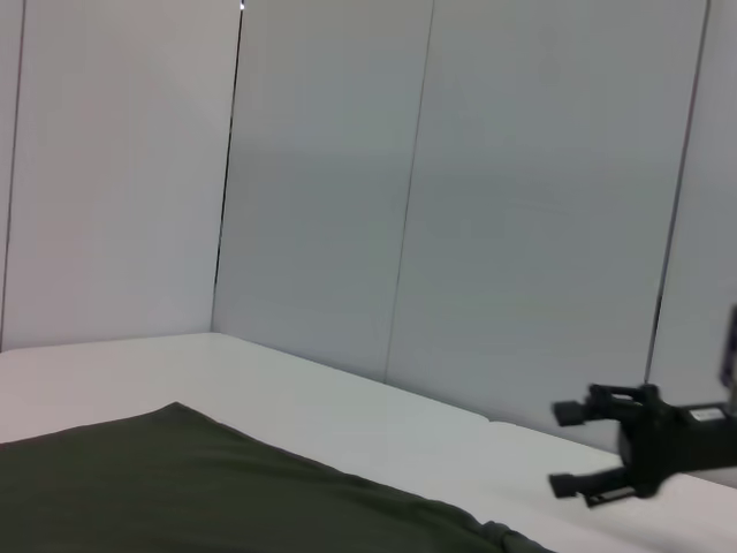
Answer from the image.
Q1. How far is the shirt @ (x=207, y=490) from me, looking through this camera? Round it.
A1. In camera coordinates, the shirt @ (x=207, y=490) has a depth of 25 in.

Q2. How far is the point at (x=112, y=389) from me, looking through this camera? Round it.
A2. In camera coordinates, the point at (x=112, y=389) has a depth of 35 in.

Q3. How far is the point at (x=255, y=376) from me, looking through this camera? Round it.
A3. In camera coordinates, the point at (x=255, y=376) has a depth of 41 in.

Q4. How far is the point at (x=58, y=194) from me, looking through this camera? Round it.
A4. In camera coordinates, the point at (x=58, y=194) has a depth of 41 in.

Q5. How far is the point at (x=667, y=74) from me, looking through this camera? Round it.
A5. In camera coordinates, the point at (x=667, y=74) has a depth of 33 in.

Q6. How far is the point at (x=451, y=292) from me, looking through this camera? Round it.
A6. In camera coordinates, the point at (x=451, y=292) has a depth of 41 in.

